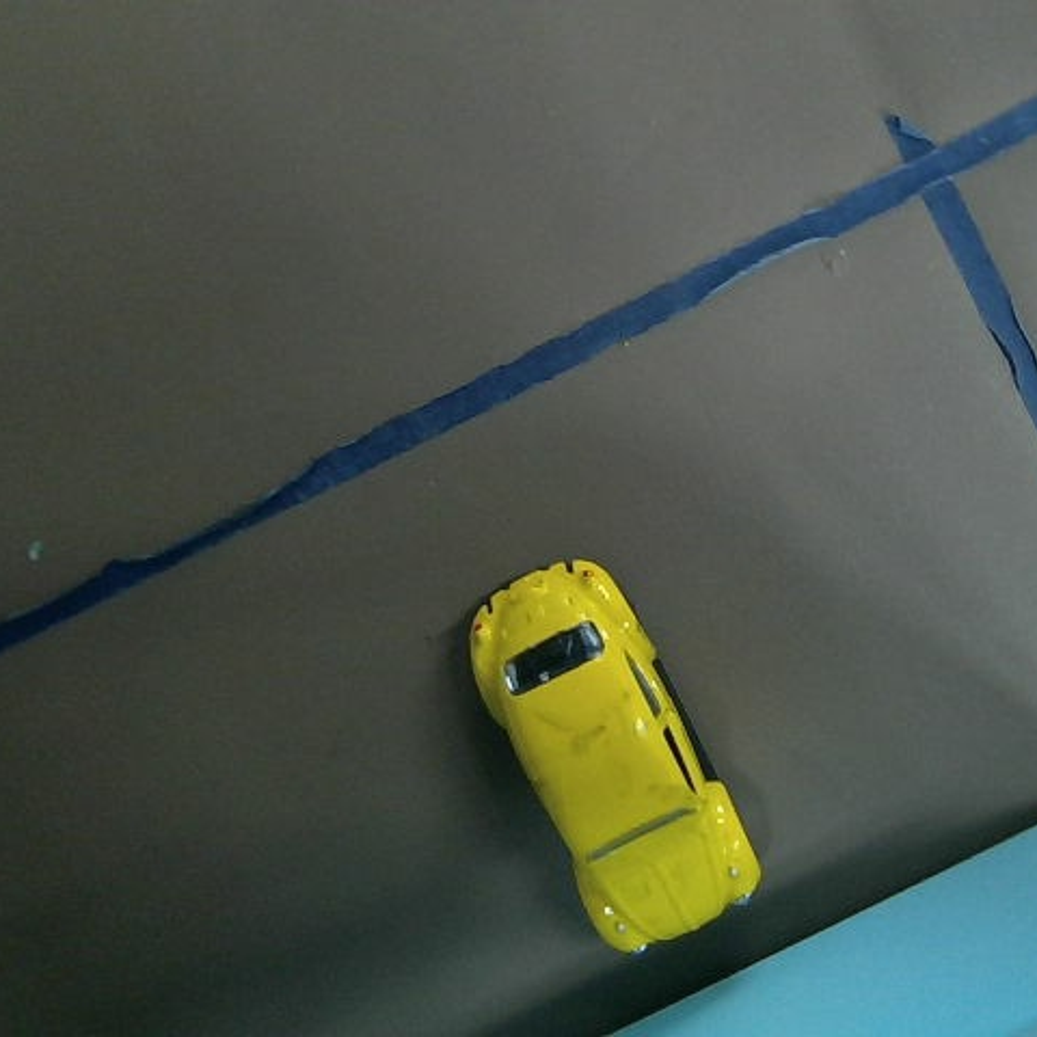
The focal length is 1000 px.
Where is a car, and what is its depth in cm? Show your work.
Position in the image: (608, 759)
Edge pixels: (523, 575), (695, 929)
Size in the image = √((695 − 523)² + (929 − 575)²) = 394 px
Actual size ≈ 10.2 cm
Distance from the camera = focal length × actual size ÷ size in the image = 1000 × 10.2 ÷ 394 = 25.9 cm
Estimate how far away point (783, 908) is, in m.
0.287
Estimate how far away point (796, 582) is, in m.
0.286
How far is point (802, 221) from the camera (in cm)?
28.2
